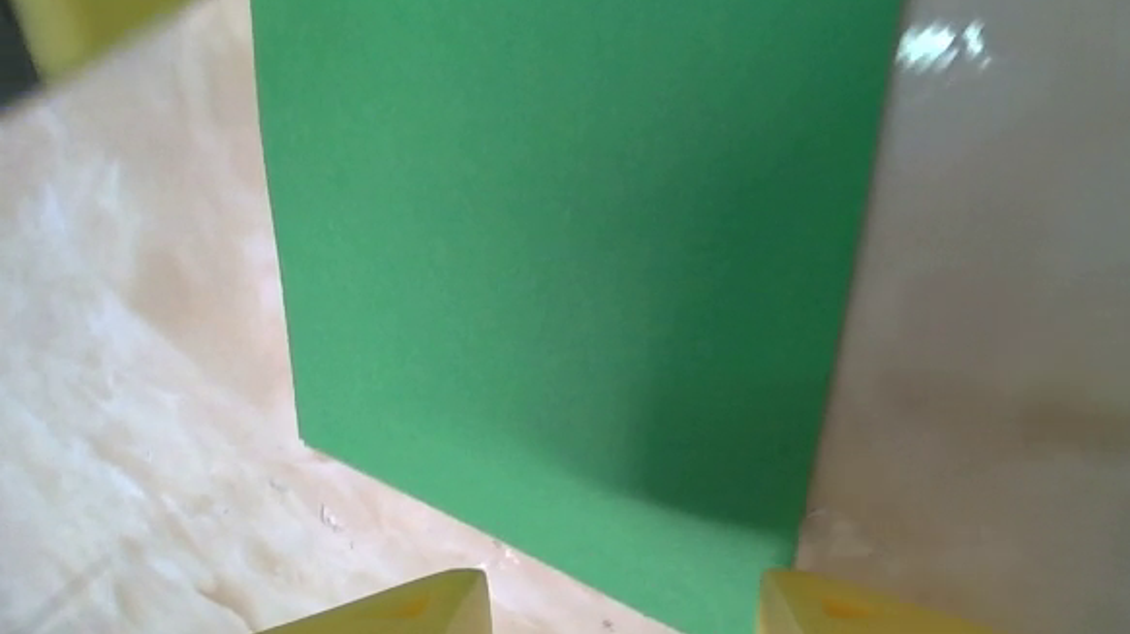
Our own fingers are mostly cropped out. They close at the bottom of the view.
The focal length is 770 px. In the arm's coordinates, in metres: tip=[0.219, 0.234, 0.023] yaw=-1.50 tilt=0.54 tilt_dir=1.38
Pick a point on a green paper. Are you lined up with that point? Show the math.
Green paper: pixel (570, 80)
Spot straight below the gripper: (675, 546)
Gap right in the picture ≈ -0.013 m
Gap up in the picture ≈ 0.061 m
Picture right, in the arm's axes = (cos(yaw), sin(yaw)) = (cos(-1.50), sin(-1.50)) = (0.071, -0.997)
Picture up, in the arm's axes = (-sin(yaw), cos(yaw)) = (0.997, 0.071)
Move = gap right × picture right + gap up × picture up = -0.013 × (0.071, -0.997) + 0.061 × (0.997, 0.071) = (0.060, 0.017) m
Goal = tip + move = (0.219, 0.234) + (0.060, 0.017) = (0.279, 0.251) m
Length of the move = √(0.060² + 0.017²) = 0.062 m
Lined up (within 0.02 m)? 0.062 ≥ 0.02, so no
